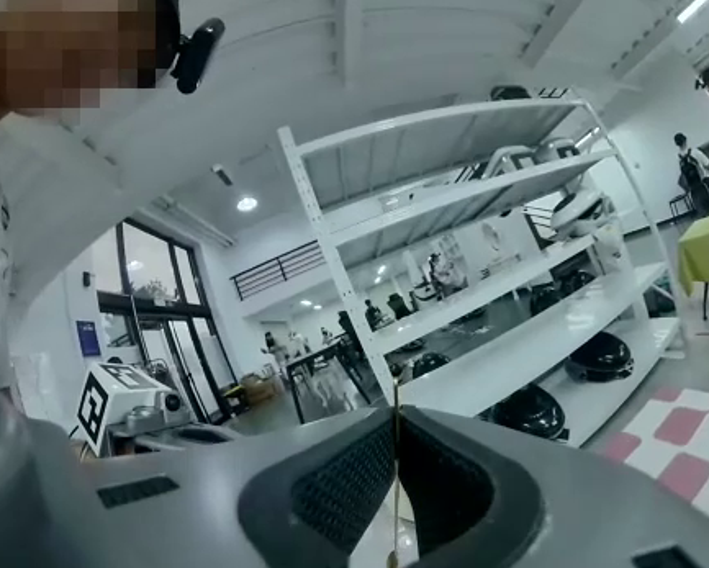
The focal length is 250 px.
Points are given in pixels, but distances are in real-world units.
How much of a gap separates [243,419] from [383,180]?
201.42 inches

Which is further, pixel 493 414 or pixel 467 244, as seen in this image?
pixel 467 244

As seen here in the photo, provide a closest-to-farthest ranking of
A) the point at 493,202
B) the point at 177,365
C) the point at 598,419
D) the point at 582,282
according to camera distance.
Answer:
the point at 598,419
the point at 493,202
the point at 582,282
the point at 177,365

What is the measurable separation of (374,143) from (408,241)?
622 millimetres

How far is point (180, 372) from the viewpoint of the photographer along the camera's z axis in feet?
13.83

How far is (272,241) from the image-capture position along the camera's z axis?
6.96 metres

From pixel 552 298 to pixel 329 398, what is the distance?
2.81 metres

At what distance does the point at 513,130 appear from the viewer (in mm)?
1274

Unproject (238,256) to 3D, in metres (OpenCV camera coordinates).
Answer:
(-3.359, -0.793, 7.002)

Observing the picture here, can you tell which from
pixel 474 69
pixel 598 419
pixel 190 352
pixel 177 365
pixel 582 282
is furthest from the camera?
pixel 190 352

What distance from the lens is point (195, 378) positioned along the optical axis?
4.56m

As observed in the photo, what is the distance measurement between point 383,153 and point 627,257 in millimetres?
2085

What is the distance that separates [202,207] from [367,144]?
6.12 metres

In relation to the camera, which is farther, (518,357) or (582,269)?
(582,269)

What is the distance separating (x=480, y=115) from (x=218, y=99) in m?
1.75

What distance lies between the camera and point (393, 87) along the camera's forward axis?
1683 millimetres

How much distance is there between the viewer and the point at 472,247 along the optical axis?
493.7cm

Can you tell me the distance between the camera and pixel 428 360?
1.60 metres

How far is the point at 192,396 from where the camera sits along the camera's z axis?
4.17 meters

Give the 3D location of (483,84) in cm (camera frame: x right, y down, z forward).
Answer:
(112.2, -188.3, 173.4)

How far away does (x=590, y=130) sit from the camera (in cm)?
292.1

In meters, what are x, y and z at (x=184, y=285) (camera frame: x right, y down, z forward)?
(-4.147, 0.032, 5.621)
